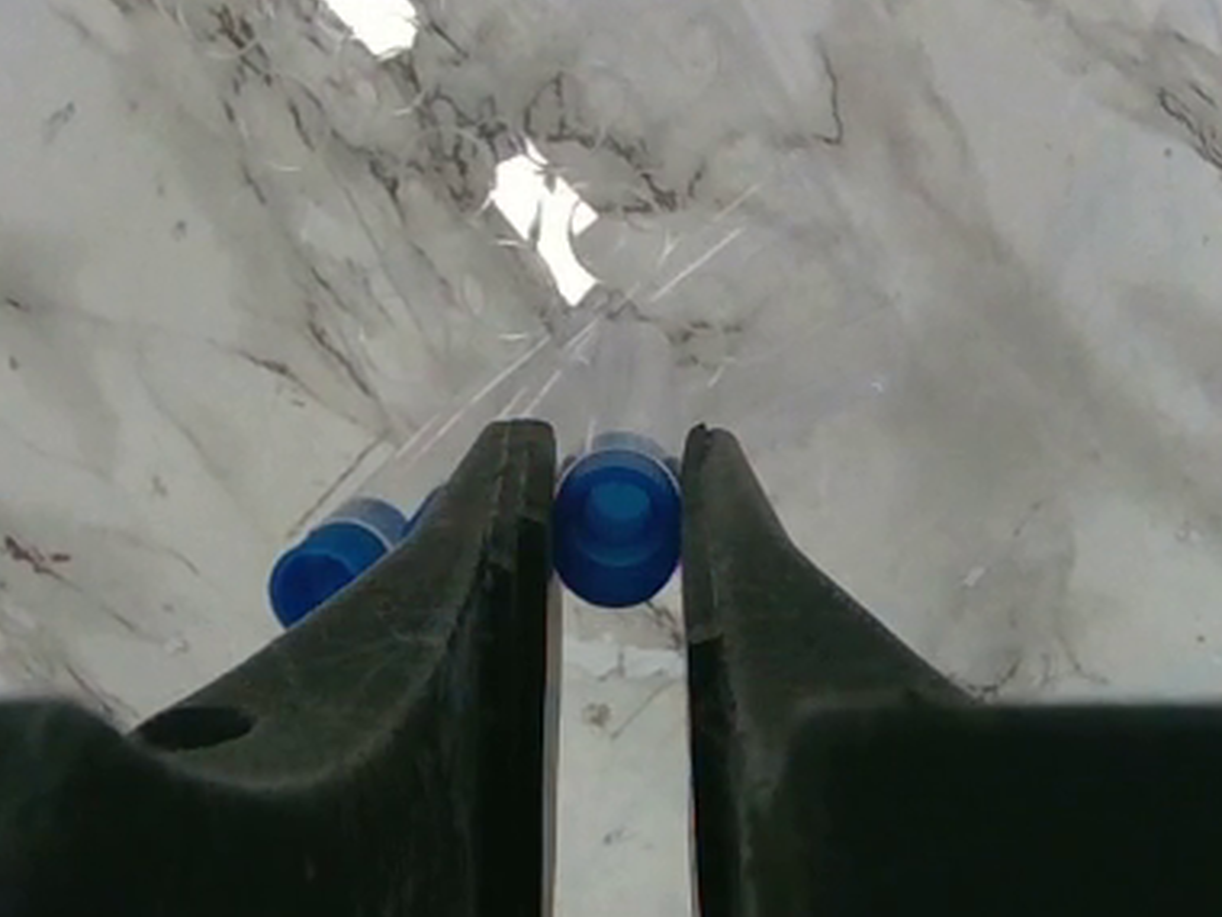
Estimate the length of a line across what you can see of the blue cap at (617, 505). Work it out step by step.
Actual span ≈ 1.6 cm
Endpoints: (617, 435), (617, 606)
Apparent span = 606 − 435 = 171 px
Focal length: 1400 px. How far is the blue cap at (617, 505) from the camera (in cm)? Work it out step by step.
Depth = focal length × actual span / apparent span = 1400 × 1.6 / 171 = 13.1 cm
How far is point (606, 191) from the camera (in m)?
0.24
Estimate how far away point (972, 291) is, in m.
0.23
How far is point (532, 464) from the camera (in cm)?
12.8
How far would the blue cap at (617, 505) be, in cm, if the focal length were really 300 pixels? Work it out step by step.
Depth = focal length × actual span / apparent span = 300 × 1.6 / 171 = 2.8 cm
